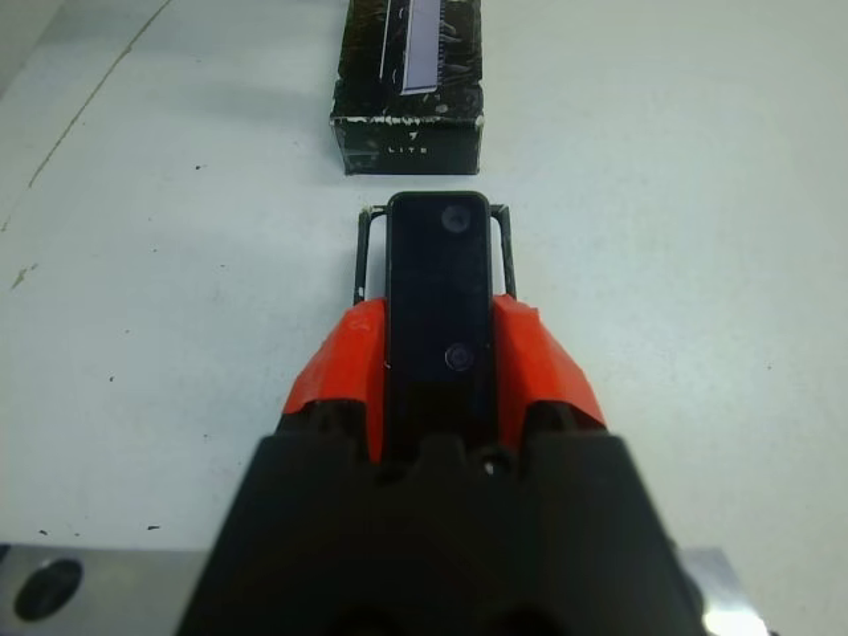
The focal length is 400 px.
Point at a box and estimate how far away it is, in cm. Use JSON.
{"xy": [407, 106], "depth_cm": 13.6}
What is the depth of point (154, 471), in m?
0.121
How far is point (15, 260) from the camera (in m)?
0.145
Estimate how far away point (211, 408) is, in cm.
12.7
